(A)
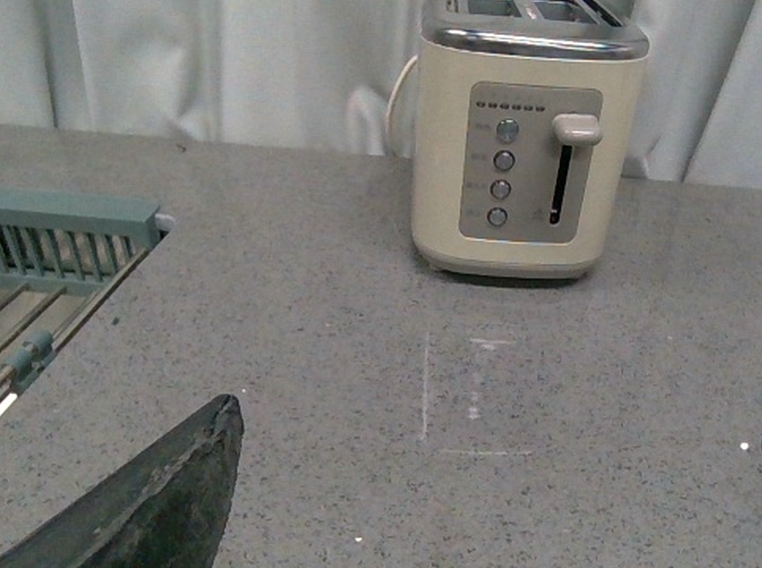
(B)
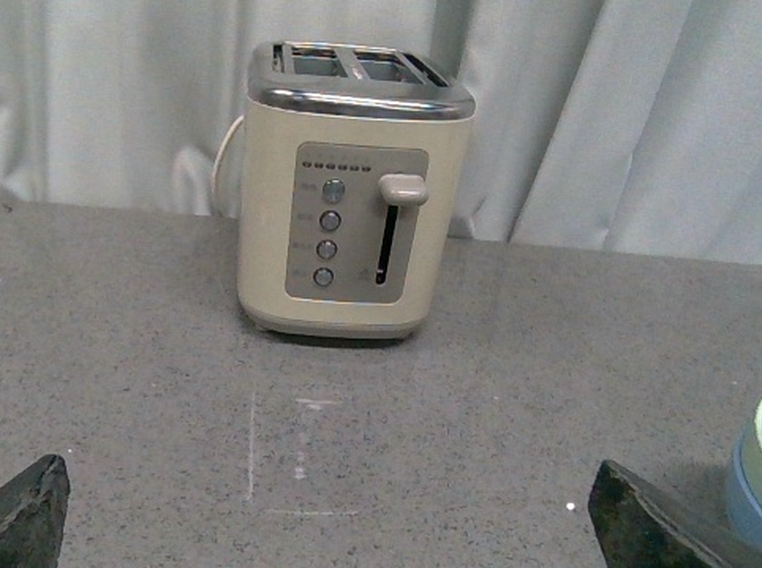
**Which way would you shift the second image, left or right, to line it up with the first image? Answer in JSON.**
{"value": "right"}

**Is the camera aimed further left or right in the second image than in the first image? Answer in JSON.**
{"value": "right"}

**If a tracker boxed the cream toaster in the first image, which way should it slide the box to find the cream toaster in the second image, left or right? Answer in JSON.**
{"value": "left"}

